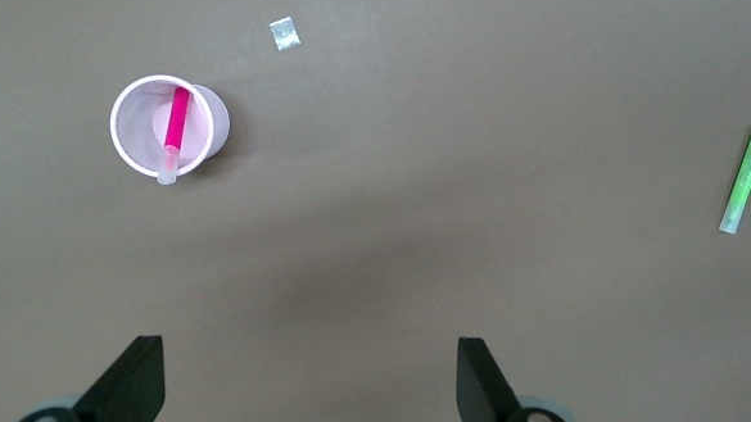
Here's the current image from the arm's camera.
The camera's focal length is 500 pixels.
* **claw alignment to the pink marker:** left by 14.3 cm, up by 2.6 cm
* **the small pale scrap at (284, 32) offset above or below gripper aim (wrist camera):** up by 16.4 cm
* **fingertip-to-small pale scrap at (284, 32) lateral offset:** left by 5.3 cm
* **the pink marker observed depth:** 43.1 cm
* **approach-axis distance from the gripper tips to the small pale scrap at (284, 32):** 37.2 cm
